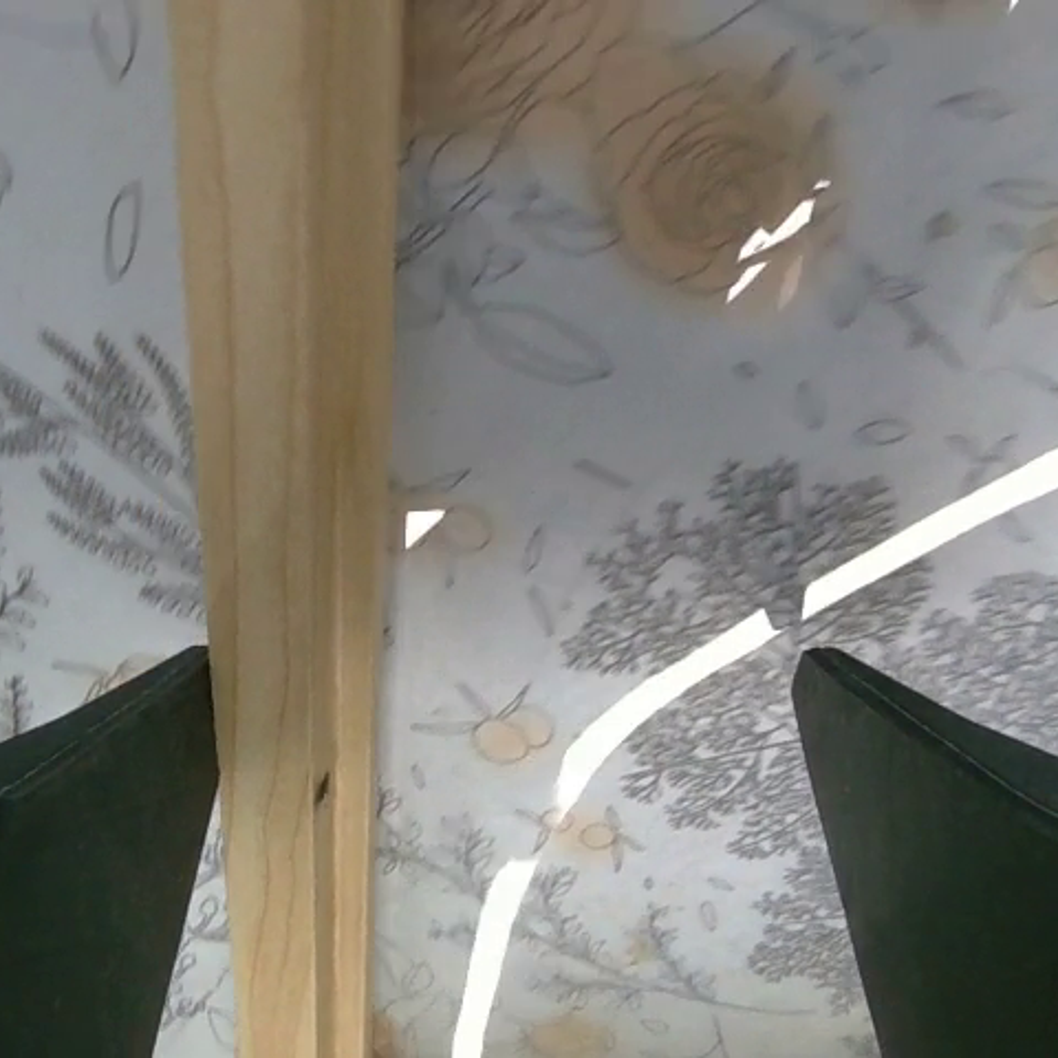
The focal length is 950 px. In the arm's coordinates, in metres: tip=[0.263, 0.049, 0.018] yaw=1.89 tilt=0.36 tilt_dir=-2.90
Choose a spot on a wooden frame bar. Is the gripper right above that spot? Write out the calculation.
Wooden frame bar: pixel (289, 65)
Where the gripper would land: (523, 621)
Gap right in the picture ≈ -0.027 m
Gap up in the picture ≈ 0.084 m
Picture right, in the arm's axes = (cos(yaw), sin(yaw)) = (cos(1.89), sin(1.89)) = (-0.314, 0.949)
Picture up, in the arm's axes = (-sin(yaw), cos(yaw)) = (-0.949, -0.314)
Move = gap right · picture right + gap up · picture up = -0.027 · (-0.314, 0.949) + 0.084 · (-0.949, -0.314) = (-0.071, -0.052) m
New position = tip + move = (0.263, 0.049) + (-0.071, -0.052) = (0.192, -0.003) m
Length of the move = √((-0.071)² + (-0.052)²) = 0.088 m
Lined up (within 0.02 m)? 0.088 ≥ 0.02, so no
